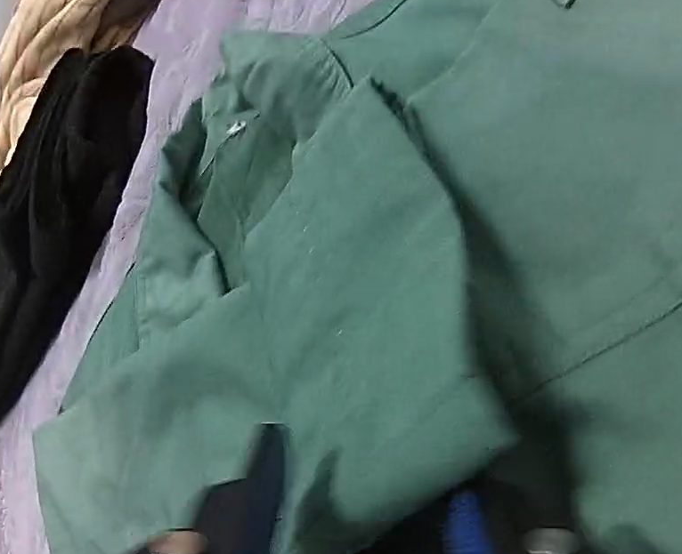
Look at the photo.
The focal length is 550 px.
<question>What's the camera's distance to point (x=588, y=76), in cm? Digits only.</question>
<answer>12.4</answer>
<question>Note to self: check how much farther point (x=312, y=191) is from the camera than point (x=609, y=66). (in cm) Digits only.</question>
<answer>4.7</answer>
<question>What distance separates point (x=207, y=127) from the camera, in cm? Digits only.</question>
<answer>27.8</answer>
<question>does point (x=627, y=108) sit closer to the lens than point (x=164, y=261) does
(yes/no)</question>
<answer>Yes</answer>
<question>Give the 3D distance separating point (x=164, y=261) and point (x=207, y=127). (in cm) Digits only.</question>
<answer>7.5</answer>
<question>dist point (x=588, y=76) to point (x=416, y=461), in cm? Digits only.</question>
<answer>10.3</answer>
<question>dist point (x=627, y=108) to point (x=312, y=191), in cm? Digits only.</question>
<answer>9.4</answer>
